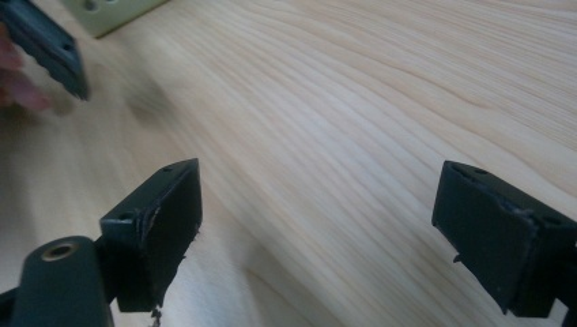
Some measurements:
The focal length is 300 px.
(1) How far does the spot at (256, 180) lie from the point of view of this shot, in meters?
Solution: 0.135 m
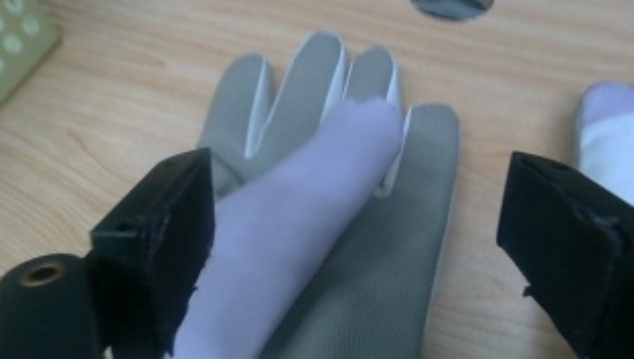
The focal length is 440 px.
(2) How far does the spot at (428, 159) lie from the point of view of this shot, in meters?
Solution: 0.184 m
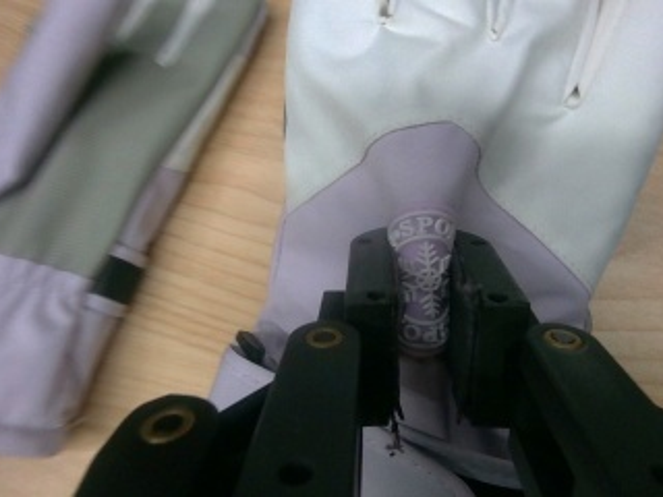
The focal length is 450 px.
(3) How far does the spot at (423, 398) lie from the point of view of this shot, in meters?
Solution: 0.081 m
